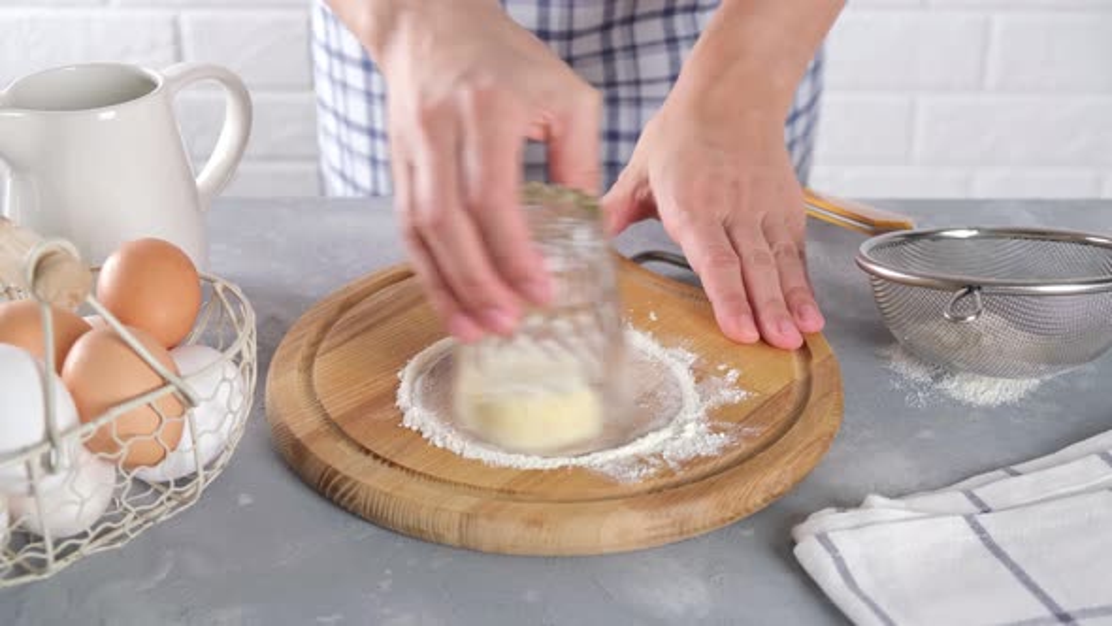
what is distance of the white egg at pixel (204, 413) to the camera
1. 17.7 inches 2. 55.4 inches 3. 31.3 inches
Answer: 3
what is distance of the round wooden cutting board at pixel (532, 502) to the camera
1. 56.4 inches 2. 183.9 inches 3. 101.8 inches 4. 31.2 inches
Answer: 4
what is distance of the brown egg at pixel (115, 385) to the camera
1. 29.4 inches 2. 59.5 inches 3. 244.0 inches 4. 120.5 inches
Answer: 1
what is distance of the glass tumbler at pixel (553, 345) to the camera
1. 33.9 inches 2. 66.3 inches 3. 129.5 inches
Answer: 1
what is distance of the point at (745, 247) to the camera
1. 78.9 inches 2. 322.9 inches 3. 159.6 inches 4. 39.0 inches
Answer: 4
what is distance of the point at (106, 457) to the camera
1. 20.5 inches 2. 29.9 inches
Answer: 2
